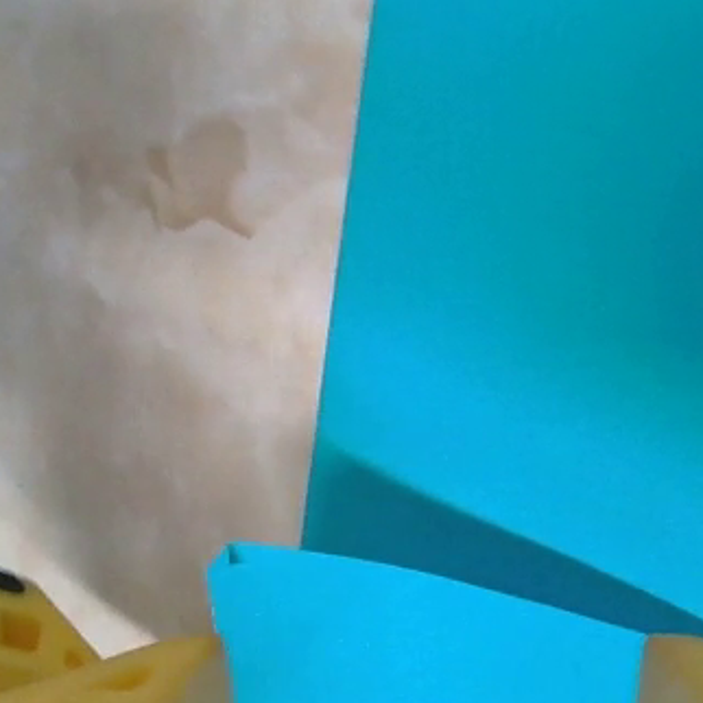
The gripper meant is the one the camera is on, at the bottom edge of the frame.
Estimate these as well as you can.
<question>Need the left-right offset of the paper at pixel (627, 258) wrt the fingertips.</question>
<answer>31 mm to the right</answer>
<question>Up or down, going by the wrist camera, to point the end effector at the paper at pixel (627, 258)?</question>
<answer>up</answer>
